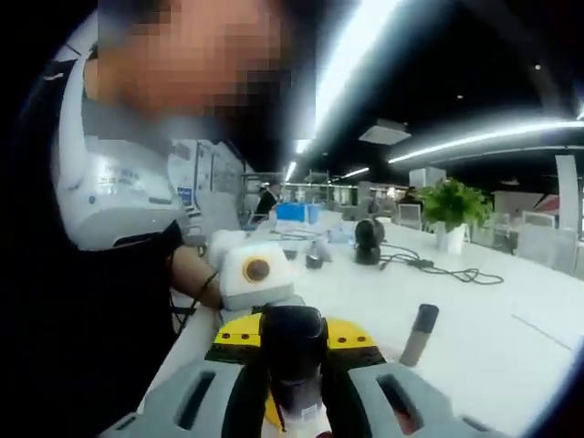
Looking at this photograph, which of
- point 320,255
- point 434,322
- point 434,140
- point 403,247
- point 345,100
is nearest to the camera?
point 434,322

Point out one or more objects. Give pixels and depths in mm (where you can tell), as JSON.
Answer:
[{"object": "potted plant", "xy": [451, 208], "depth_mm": 605}, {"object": "black cap", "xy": [292, 338], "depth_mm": 78}, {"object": "black cable", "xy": [432, 269]}]

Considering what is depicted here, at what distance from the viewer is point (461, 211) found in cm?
56.9

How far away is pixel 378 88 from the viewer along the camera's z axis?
2.36 meters

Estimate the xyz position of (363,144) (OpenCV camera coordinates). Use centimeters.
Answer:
(162.2, -213.4, 459.0)

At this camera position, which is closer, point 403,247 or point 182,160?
point 403,247

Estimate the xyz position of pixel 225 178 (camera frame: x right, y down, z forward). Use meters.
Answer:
(-1.850, -1.159, 4.371)

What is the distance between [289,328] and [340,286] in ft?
1.19

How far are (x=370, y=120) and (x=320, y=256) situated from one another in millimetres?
4019

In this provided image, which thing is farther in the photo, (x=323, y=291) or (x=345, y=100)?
(x=345, y=100)

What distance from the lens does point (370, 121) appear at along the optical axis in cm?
352.2

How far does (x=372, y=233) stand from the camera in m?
0.55

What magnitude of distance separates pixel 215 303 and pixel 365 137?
474.0cm

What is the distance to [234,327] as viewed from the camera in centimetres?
8.5

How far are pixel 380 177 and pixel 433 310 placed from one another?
18.826 feet

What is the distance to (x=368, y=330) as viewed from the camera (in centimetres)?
25.1

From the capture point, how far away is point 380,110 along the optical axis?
3.01 meters

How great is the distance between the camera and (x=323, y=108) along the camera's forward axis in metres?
3.14
